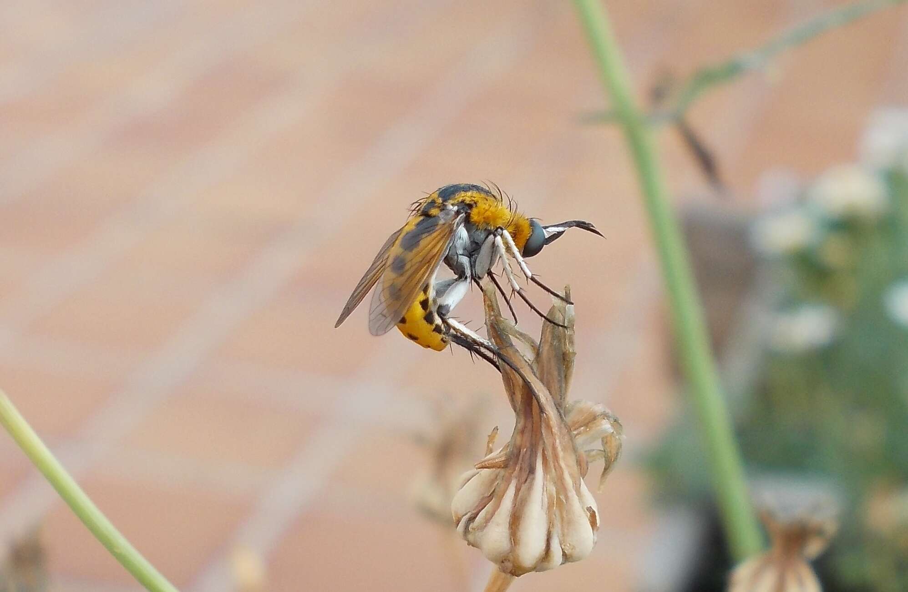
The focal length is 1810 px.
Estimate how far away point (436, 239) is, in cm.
8.9
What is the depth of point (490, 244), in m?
0.089
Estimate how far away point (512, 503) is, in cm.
7.5
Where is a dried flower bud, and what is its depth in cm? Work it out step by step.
Location: (536, 457)
Edges: (528, 571), (557, 301)
Apparent size = √((557 - 528)² + (571 - 301)²) = 272 px
Physical size ≈ 1.1 cm
Depth = focal length × physical size / apparent size = 1810 × 1.1 / 272 = 7.3 cm
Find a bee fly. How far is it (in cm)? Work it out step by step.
Location: (465, 252)
Edges: (334, 325), (581, 220)
Apparent size = √((581 - 334)² + (325 - 220)²) = 268 px
Physical size ≈ 1.3 cm
Depth = focal length × physical size / apparent size = 1810 × 1.3 / 268 = 8.8 cm
